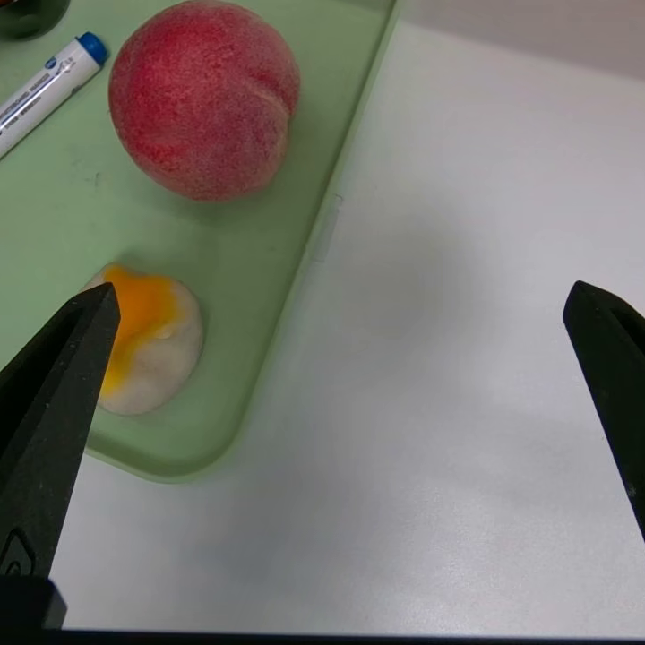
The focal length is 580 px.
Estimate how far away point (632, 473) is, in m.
0.09
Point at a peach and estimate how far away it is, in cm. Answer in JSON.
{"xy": [202, 77], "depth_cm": 19.0}
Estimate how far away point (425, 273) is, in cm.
24.7
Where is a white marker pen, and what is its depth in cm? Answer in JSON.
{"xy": [72, 68], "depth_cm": 26.2}
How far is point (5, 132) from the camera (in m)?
0.26
